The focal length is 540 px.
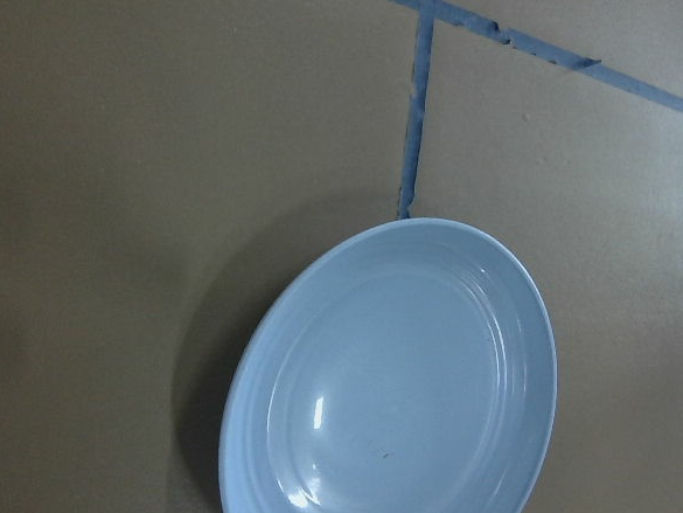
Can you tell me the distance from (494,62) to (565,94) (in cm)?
6.1

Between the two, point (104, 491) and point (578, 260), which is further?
point (578, 260)

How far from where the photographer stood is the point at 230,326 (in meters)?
0.239

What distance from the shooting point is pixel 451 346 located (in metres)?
0.298

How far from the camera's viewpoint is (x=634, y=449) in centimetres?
40.5

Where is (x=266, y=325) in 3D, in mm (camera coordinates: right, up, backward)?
(-30, -28, -219)

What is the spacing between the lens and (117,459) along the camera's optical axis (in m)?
0.220

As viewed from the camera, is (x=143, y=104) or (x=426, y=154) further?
(x=426, y=154)

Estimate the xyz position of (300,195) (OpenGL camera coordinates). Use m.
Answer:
(-0.019, 0.028, -0.251)

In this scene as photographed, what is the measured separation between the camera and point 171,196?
0.222 meters

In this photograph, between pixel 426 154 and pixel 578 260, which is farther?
pixel 578 260

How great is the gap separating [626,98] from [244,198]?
0.906ft

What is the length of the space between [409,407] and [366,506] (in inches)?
2.12

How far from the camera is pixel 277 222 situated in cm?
24.6

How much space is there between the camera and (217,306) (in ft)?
0.772

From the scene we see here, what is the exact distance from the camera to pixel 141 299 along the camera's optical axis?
8.65 inches

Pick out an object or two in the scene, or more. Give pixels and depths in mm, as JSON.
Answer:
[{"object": "plate", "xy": [396, 390], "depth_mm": 280}]

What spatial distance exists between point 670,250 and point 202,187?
355 mm
